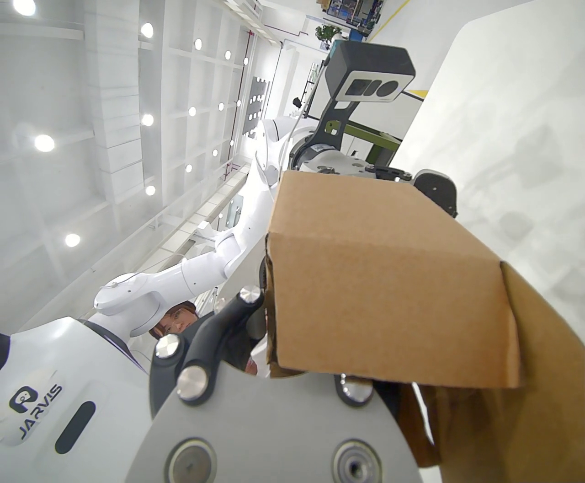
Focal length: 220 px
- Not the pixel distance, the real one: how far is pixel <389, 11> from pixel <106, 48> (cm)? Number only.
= 390.0
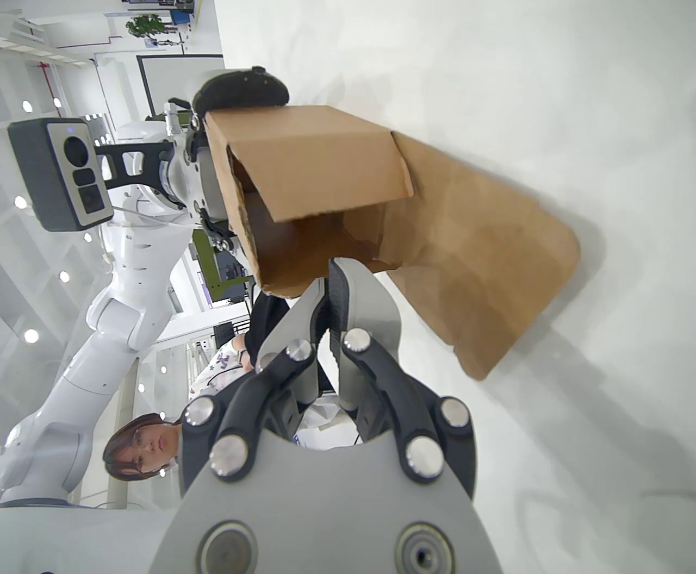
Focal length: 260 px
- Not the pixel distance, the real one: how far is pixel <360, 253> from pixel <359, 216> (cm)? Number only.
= 2.6
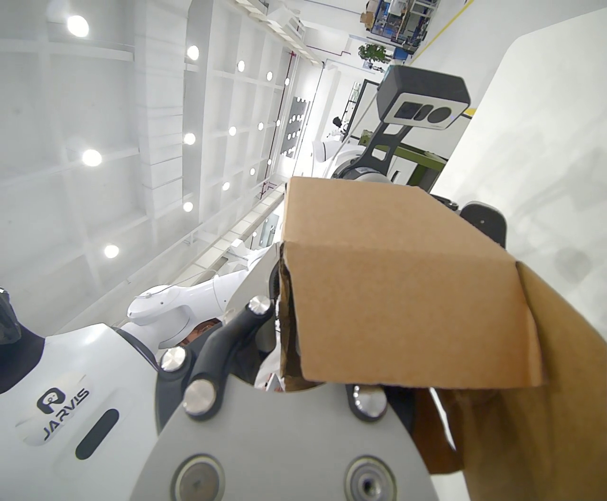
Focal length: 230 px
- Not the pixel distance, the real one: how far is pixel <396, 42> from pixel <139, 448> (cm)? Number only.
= 477.1
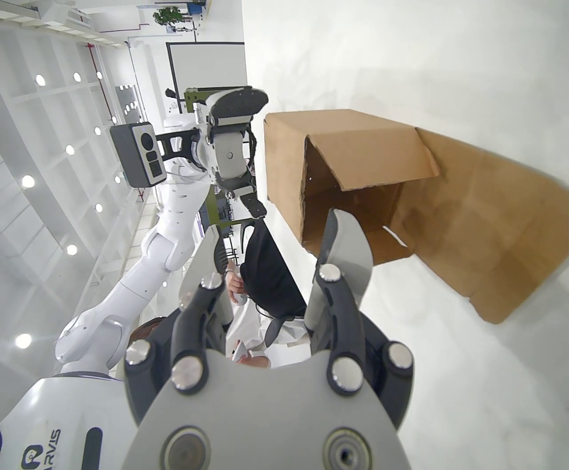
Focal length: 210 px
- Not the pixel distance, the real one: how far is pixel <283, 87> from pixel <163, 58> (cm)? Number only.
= 587.3
